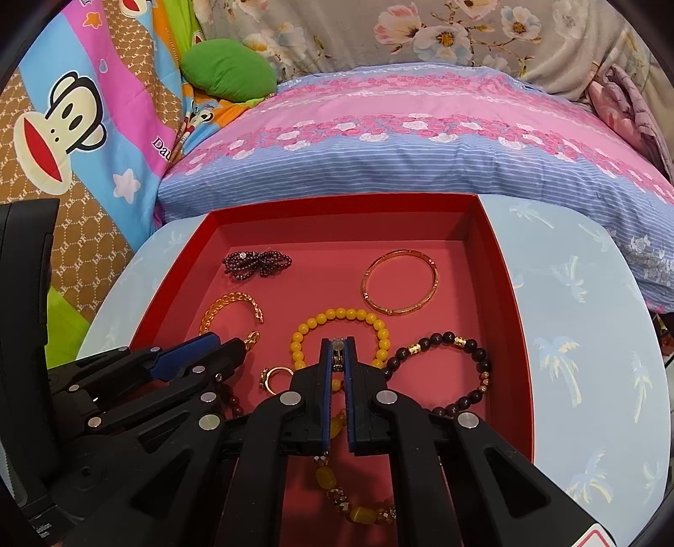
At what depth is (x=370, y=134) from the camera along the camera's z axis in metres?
0.31

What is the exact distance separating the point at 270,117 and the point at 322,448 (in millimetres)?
596

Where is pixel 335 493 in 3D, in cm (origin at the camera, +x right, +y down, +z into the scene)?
(-0.2, 11.2, 10.6)

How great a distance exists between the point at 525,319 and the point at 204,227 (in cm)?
27.8

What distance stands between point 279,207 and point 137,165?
0.35 meters

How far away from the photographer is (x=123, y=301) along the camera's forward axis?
253 millimetres

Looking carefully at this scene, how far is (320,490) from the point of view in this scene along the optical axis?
11.1 centimetres

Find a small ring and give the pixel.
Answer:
(337, 351)

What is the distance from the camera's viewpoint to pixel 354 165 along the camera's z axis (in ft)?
0.96

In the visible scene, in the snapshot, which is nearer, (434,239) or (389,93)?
(434,239)

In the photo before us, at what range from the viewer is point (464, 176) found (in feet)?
0.86

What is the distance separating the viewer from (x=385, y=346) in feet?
0.52

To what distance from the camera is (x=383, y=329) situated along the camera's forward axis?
0.17 metres

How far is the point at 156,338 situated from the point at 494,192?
378mm

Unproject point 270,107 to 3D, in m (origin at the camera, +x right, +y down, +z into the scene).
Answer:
(-0.175, -0.457, 0.551)

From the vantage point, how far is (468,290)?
6.88 inches

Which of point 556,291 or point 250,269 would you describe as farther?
point 250,269
